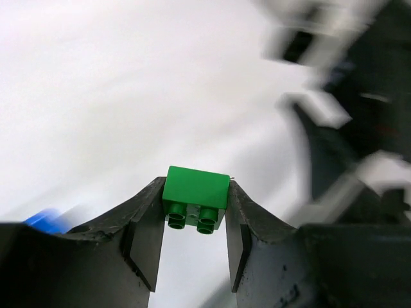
Query: What depth would a depth sensor at the camera report for point (10, 121)? Use a full sentence.
Result: Along the camera's viewing axis, point (10, 121) is 42.0 cm out.
Query: which is deeper the green brick at (196, 191) or point (390, 283)
Use a full sentence.
Result: Of the green brick at (196, 191) and point (390, 283), the camera is farther from the green brick at (196, 191).
Query: How far back is point (89, 47) relative to point (171, 216), as seen by the camera? Use a full sentence.
Result: With point (171, 216) set to zero depth, point (89, 47) sits at 38.8 cm.
Query: How far does point (361, 101) lie from the point of view of this shot? Use a full sentence.
Result: The estimated depth of point (361, 101) from the camera is 21.7 cm.
Query: depth from camera for point (86, 100)
Use a full sentence.
Result: Point (86, 100) lies at roughly 47.4 cm from the camera.
Query: Let me know the depth of point (136, 20). Use a full sentence.
Result: The photo places point (136, 20) at a depth of 58.0 cm.
Query: Estimate how far point (136, 20) lies from the green brick at (196, 191) in the physical scene. Use a full sentence.
Result: From the green brick at (196, 191) to point (136, 20) it is 58.6 cm.
Query: So how far is point (10, 121) from point (361, 101)? Use a full sentence.
Result: The distance from point (10, 121) to point (361, 101) is 50.6 cm.
